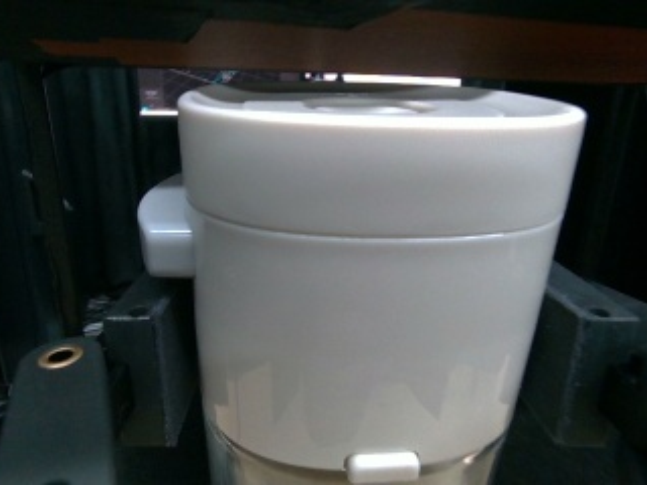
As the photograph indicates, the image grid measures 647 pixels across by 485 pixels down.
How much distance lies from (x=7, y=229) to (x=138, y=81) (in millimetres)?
772

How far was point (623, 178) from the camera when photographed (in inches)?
48.62

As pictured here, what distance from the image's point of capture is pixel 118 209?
189.4 centimetres

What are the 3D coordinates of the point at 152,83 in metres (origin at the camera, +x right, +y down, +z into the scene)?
(-0.663, -0.615, 1.663)

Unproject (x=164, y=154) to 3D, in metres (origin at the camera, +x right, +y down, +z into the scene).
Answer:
(-0.697, -0.385, 1.889)

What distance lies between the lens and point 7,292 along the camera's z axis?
3.910 feet

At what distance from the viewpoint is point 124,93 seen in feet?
5.802

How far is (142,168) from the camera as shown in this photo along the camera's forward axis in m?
1.879

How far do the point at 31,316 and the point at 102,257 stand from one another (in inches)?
26.06

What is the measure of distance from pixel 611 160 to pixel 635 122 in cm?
11.8

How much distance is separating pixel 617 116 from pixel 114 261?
1.939 m

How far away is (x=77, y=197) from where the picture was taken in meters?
1.812

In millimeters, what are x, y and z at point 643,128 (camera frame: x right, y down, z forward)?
(863, -308, 1221)

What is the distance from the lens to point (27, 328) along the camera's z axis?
1.274 meters

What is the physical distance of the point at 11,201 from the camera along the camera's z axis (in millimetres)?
1199

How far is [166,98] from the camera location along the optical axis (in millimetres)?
1688
